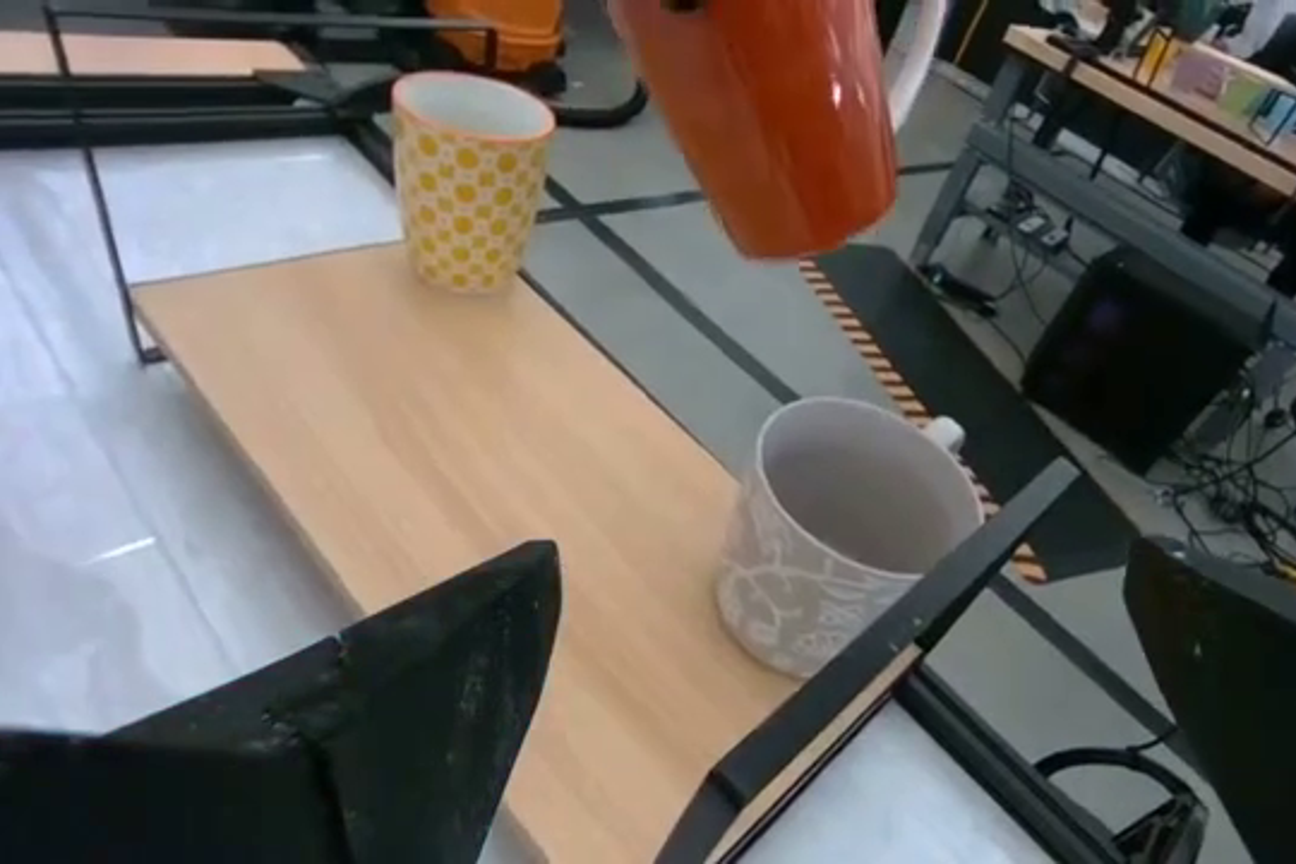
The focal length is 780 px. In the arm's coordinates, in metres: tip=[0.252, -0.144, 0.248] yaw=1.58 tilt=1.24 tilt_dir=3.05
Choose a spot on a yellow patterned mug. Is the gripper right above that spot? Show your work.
Yellow patterned mug: pixel (469, 145)
Spot straight below the gripper: (690, 826)
Offset right in the image ≈ -0.140 m
Offset up in the image ≈ 0.328 m
Image right, in the arm's axes = (cos(yaw), sin(yaw)) = (cos(1.58), sin(1.58)) = (-0.009, 1.000)
Image up, in the arm's axes = (-sin(yaw), cos(yaw)) = (-1.000, -0.009)
Move = offset right * image right + offset up * image up = -0.140 * (-0.009, 1.000) + 0.328 * (-1.000, -0.009) = (-0.327, -0.143) m
Goal = tip + move = (0.252, -0.144) + (-0.327, -0.143) = (-0.075, -0.287) m
Distance to move = sqrt((-0.327)^2 + (-0.143)^2) = 0.357 m
Lined up (within 0.02 m)? 0.357 >= 0.02, so no
